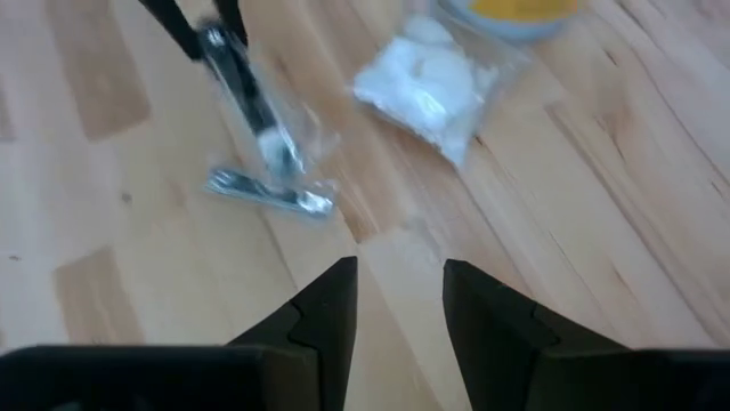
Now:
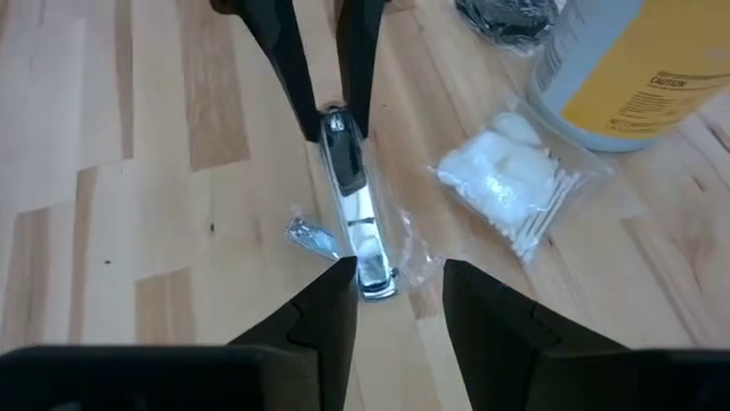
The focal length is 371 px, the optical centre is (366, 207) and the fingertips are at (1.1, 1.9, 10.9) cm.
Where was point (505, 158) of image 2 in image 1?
[420, 63]
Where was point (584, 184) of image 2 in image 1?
[503, 76]
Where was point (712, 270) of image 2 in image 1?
[632, 139]
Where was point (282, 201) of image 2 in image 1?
[196, 154]
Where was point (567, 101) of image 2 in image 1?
out of view
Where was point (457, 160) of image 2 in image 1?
[372, 74]
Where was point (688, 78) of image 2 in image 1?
out of view
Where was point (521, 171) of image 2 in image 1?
[438, 74]
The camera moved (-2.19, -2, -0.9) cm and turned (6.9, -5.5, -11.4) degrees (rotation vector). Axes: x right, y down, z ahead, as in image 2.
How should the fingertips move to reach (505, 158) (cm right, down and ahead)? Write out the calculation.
Same point in image 1: (420, 63)
Lens distortion: small
Without the rotation = (420, 63) rotated by (-6.9, 5.5, 11.4) degrees = (477, 126)
Disparity in y = 126 - 158 = -32 px
Pixels from centre = 126 - 207 = -81 px
Depth = (focal length * move down - pixels from centre * move ahead) / disparity = (371 * (-2) - (-81) * (-0.9)) / (-32) = (-742 - 72.9) / (-32) = -814.9 / (-32) = 25.5 cm
Right of the camera = (x - centre x) * depth / focal length = (505 - 366) * 25.5 / 371 = 9.6 cm
Down from the camera = (y - centre y) * depth / focal length = (158 - 207) * 25.5 / 371 = -3.4 cm
From the fingertips = (right, down, depth) - fingertips = (9.6, -3.4, 25.5) - (1.1, 1.9, 10.9) = (8.5, -5.3, 14.6) cm
Would the fingertips close on that exact spot? no
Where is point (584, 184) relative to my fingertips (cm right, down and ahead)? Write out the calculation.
Same point in image 1: (503, 76)
Lens distortion: small
Without the rotation = (503, 76) rotated by (-6.9, 5.5, 11.4) degrees = (559, 153)
Disparity in y = 153 - 184 = -31 px
Pixels from centre = 153 - 207 = -54 px
Depth = (focal length * move down - pixels from centre * move ahead) / disparity = (371 * (-2) - (-54) * (-0.9)) / (-31) = (-742 - 48.6) / (-31) = -790.6 / (-31) = 25.5 cm
Right of the camera = (x - centre x) * depth / focal length = (584 - 366) * 25.5 / 371 = 15.0 cm
Down from the camera = (y - centre y) * depth / focal length = (184 - 207) * 25.5 / 371 = -1.6 cm
From the fingertips = (right, down, depth) - fingertips = (15.0, -1.6, 25.5) - (1.1, 1.9, 10.9) = (13.9, -3.5, 14.6) cm
Would the fingertips close on that exact spot? no
